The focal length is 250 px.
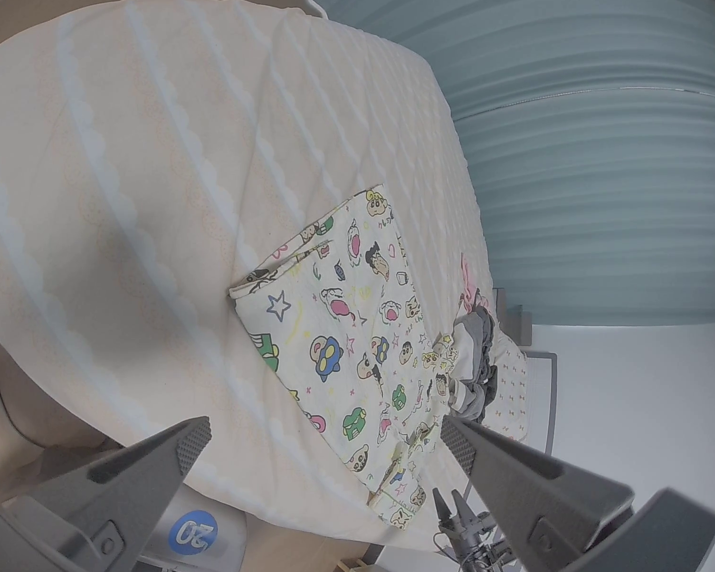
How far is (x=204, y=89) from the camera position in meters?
0.169

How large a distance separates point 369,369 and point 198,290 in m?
0.233

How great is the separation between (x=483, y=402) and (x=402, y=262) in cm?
56.1

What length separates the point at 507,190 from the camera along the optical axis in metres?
1.353

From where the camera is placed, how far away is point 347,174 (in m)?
0.334

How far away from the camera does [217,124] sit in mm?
183

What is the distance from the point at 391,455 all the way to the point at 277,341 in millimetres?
316

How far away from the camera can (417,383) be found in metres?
0.478

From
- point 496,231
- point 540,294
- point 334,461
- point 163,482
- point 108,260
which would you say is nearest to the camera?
point 163,482

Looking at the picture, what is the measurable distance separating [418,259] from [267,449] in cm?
43.4

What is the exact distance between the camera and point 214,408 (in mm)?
167

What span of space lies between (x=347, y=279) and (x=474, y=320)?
23.02 inches

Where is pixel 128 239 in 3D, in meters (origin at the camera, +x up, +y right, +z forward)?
(0.035, -0.155, 0.125)

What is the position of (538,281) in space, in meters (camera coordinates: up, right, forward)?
(0.046, 1.367, 1.663)

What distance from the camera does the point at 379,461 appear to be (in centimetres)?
34.3

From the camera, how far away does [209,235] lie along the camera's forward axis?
0.177 metres

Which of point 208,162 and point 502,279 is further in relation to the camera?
point 502,279

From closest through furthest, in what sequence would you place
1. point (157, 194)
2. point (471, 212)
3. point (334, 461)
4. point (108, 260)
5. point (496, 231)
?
point (108, 260) < point (157, 194) < point (334, 461) < point (471, 212) < point (496, 231)

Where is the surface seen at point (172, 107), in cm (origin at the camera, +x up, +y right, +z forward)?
(15.7, -15.0, 14.7)

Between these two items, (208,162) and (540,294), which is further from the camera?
(540,294)

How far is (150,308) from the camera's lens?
5.37 inches

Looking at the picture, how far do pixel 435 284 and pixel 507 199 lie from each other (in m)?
1.206

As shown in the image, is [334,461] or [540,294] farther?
[540,294]
